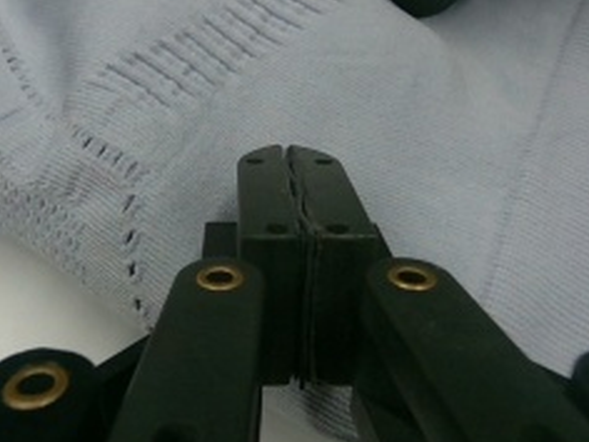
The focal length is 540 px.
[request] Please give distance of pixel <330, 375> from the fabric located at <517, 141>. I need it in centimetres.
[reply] Roughly 6.3 centimetres.
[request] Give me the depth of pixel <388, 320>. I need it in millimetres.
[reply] The depth is 67 millimetres.
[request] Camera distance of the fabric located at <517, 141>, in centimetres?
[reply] Its depth is about 11.3 centimetres.
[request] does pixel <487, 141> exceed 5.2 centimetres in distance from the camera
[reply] Yes.
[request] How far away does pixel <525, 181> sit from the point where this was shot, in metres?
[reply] Estimated at 0.108 metres.
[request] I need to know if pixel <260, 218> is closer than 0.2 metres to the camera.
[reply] Yes.
